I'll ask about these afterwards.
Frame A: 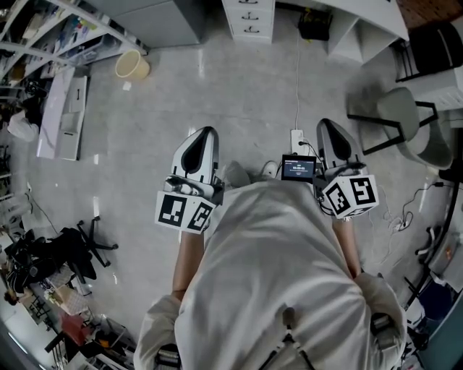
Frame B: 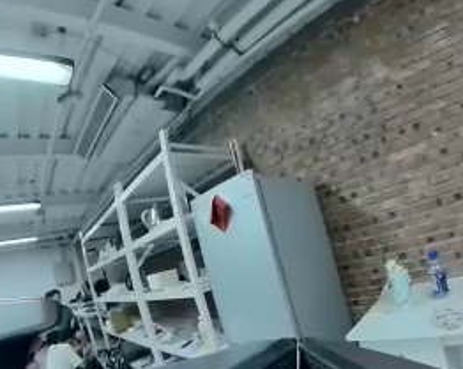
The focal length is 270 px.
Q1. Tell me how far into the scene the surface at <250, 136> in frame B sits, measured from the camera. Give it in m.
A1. 2.04 m

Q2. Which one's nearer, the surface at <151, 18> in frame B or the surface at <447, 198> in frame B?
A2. The surface at <447, 198> in frame B

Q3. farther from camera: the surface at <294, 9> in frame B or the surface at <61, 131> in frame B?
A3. The surface at <61, 131> in frame B

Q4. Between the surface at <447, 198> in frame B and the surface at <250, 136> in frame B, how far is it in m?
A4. 1.42 m

